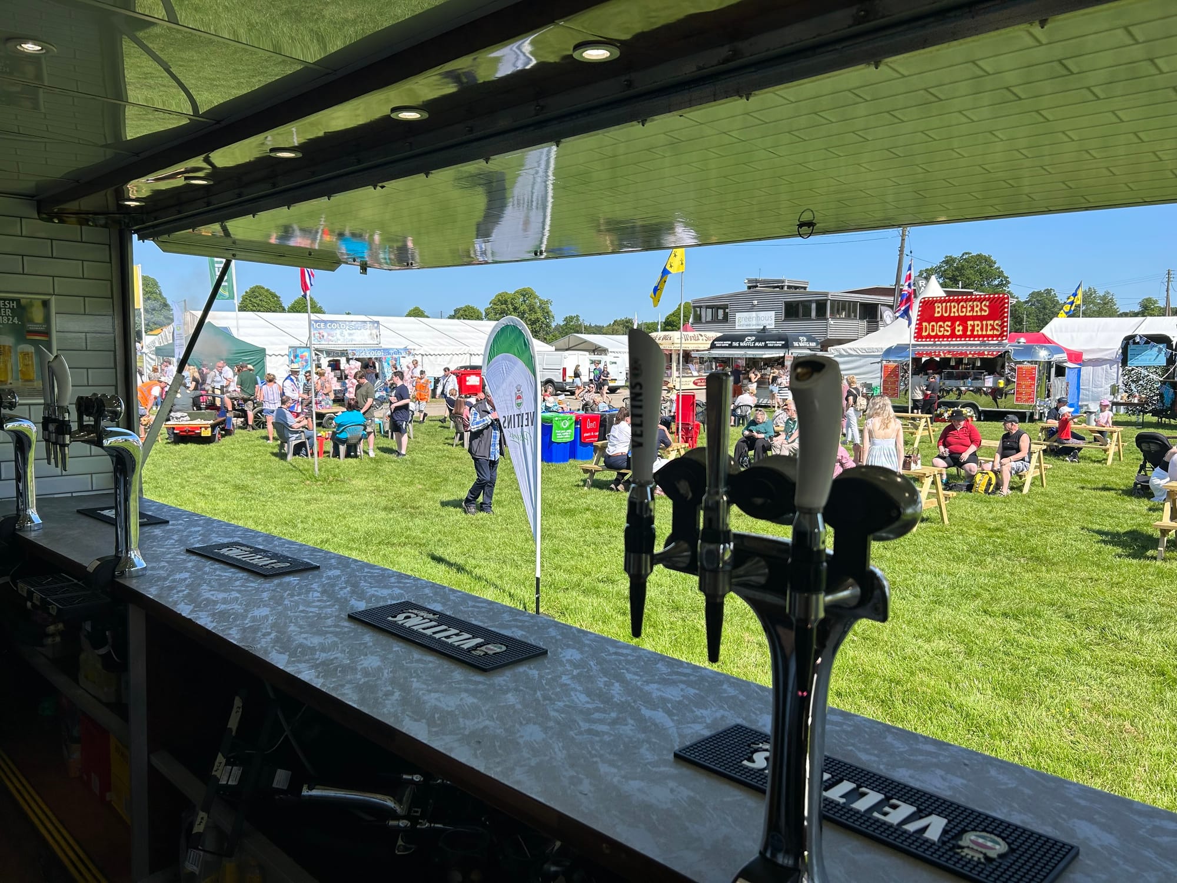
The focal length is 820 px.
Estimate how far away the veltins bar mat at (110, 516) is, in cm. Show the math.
Edge pixels: (78, 509), (167, 524)
Actual size ~ 33.9 cm
Size in the image = sqrt((167 - 78)**2 + (524 - 509)**2) = 90 px
Depth = focal length * actual size / size in the image = 820 * 33.9 / 90 = 308.9 cm
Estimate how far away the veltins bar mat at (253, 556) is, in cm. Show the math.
Edge pixels: (186, 549), (319, 567)
Actual size ~ 39.0 cm
Size in the image = sqrt((319 - 186)**2 + (567 - 549)**2) = 134 px
Depth = focal length * actual size / size in the image = 820 * 39.0 / 134 = 238.7 cm
